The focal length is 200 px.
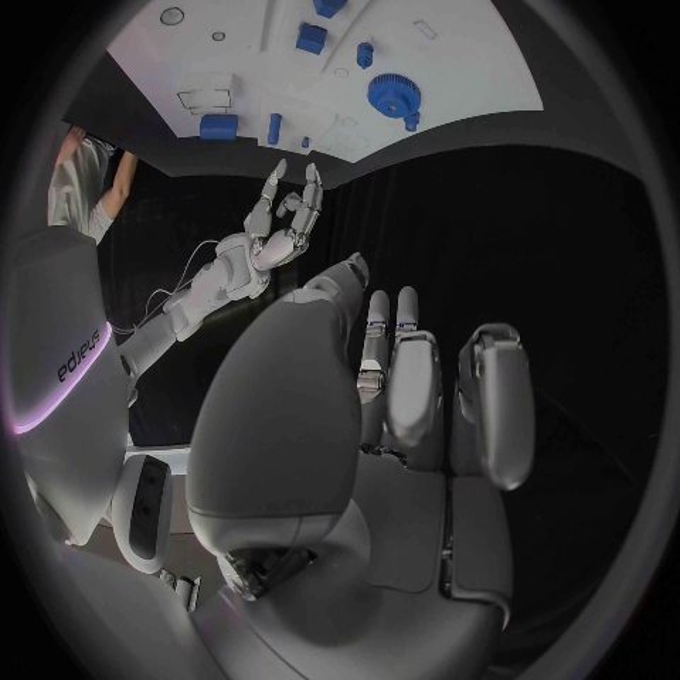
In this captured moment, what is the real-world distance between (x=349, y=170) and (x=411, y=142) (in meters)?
0.249

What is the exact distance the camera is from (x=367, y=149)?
311 millimetres

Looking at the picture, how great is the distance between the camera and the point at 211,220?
80.5cm

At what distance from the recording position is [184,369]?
0.956m

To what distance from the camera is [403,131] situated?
0.715 ft

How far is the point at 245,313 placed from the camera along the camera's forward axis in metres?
1.009

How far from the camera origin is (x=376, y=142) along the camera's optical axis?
27.6 centimetres

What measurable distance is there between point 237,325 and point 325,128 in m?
1.002

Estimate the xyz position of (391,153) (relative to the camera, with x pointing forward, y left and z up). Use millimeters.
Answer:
(308, -99, 301)

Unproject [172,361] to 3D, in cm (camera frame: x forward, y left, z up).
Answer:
(92.9, 108.1, -10.9)

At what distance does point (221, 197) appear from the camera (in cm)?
80.2

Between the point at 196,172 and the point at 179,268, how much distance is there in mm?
552

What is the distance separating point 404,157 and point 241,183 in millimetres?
911

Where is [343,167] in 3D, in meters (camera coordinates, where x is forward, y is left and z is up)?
(0.432, -0.003, 0.368)

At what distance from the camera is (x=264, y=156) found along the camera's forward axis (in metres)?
0.374

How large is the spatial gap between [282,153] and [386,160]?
0.244 m

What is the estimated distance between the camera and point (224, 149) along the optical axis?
0.312m
